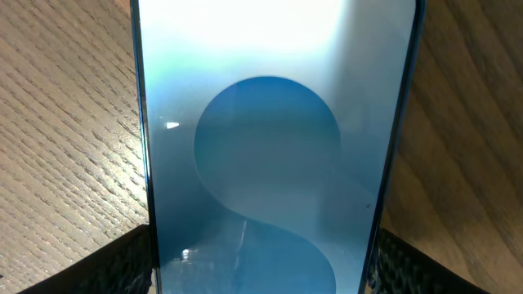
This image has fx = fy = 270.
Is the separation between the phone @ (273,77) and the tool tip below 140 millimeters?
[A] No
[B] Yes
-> B
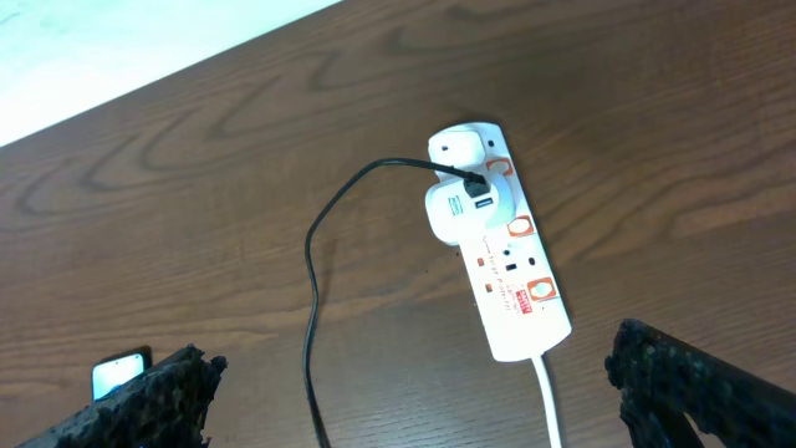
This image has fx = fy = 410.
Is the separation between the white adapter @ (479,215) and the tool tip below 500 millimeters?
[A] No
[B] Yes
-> B
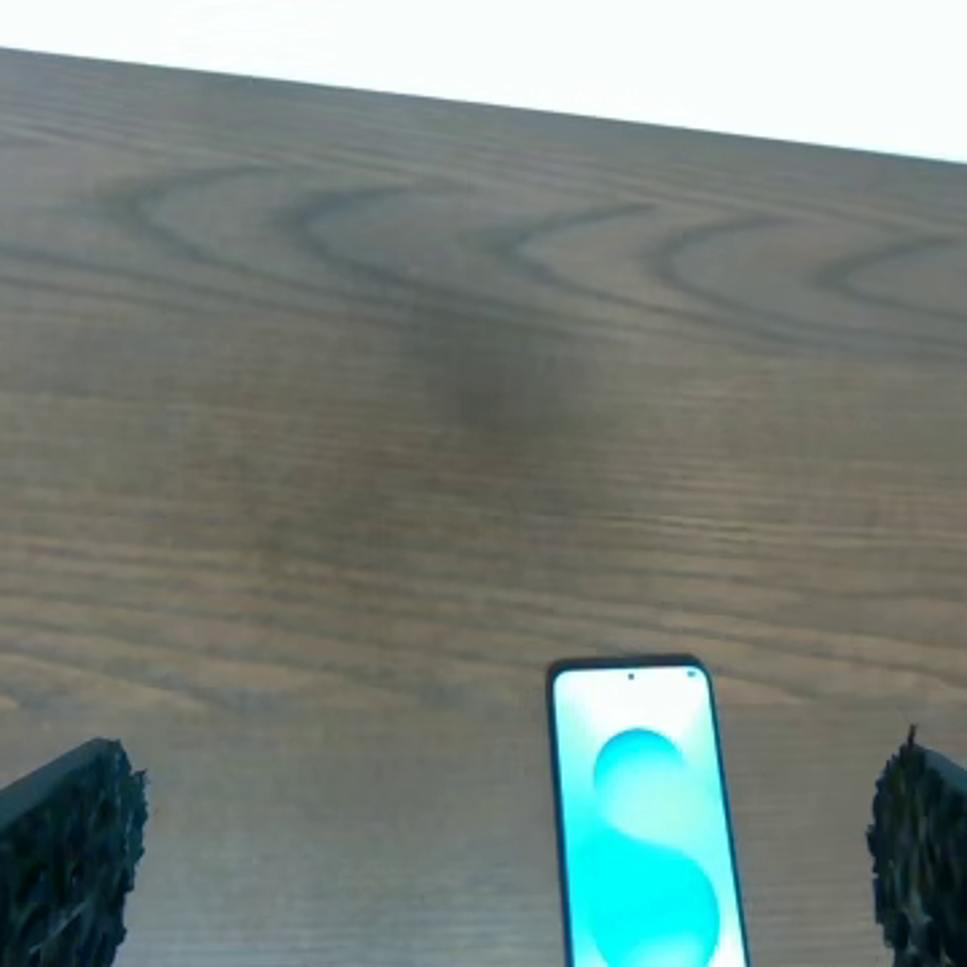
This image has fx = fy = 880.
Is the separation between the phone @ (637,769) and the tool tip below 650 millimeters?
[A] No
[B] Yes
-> B
